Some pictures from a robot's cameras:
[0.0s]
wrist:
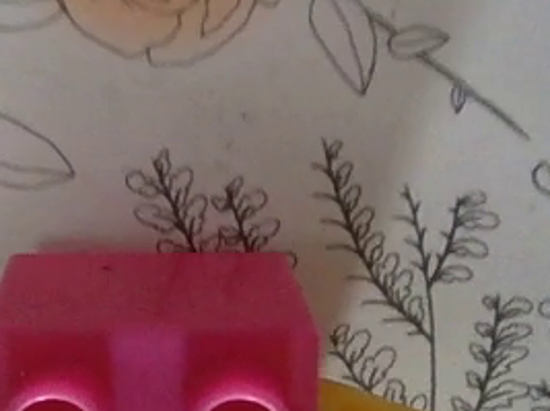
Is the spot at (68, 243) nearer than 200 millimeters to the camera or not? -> yes
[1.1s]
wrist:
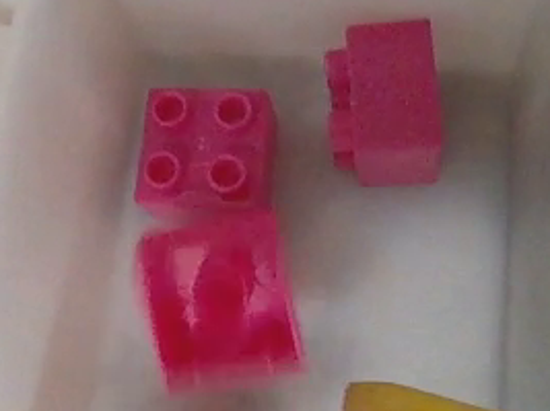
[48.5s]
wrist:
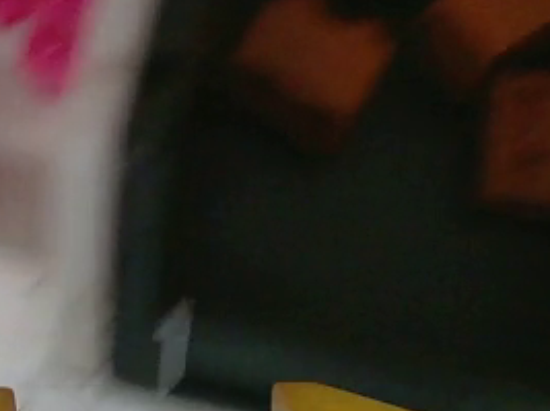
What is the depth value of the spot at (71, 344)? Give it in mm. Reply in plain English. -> 172 millimeters.
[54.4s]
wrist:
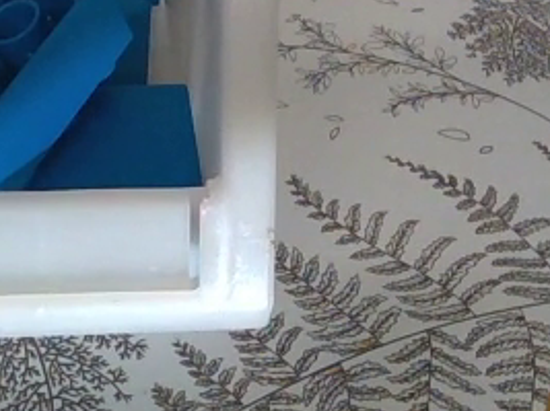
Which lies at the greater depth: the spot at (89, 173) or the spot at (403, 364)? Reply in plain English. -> Looks like the spot at (403, 364).
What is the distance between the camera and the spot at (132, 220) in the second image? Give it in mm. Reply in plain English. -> Maybe 217 millimeters.
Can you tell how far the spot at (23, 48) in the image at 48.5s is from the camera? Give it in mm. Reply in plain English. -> I'd estimate 206 millimeters.
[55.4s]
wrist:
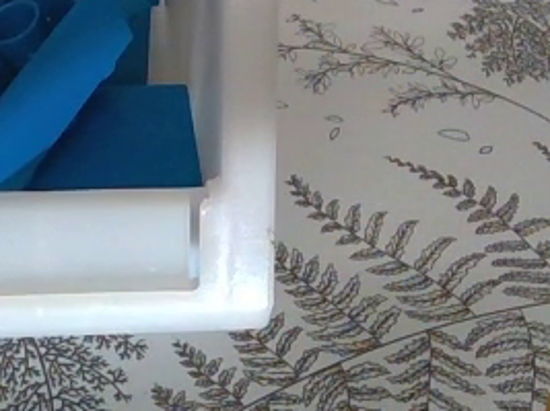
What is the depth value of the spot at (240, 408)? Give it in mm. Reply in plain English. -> The depth is 182 millimeters.
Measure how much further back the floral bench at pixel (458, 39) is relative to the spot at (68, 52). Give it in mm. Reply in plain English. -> Estimated 105 millimeters.
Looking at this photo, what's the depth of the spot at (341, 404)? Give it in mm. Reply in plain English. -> That's 187 millimeters.
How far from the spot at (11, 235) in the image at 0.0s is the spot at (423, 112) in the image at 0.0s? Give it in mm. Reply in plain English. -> It comes to 49 millimeters.
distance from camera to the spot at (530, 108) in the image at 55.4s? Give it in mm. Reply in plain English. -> The spot at (530, 108) in the image at 55.4s sits about 250 millimeters away.
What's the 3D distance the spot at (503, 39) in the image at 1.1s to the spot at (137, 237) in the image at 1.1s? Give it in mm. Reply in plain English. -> Roughly 104 millimeters in a straight line.
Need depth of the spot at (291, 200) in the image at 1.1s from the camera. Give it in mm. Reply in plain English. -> Around 217 millimeters.
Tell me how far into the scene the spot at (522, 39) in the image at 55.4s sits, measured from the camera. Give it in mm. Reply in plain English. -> Roughly 268 millimeters.
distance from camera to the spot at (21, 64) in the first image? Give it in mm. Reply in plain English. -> Roughly 86 millimeters.
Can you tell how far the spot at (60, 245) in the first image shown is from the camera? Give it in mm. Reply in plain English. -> That's 93 millimeters.
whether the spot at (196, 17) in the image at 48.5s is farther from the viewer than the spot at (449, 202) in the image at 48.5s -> no
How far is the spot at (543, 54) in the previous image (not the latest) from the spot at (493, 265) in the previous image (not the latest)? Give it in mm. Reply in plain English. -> Straight line: 85 millimeters.
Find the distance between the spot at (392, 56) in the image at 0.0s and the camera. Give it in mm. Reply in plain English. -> Close to 90 millimeters.
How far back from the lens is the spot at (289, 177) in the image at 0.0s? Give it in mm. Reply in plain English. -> I'd say 93 millimeters.
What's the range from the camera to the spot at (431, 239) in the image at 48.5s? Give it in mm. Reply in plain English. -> That's 216 millimeters.
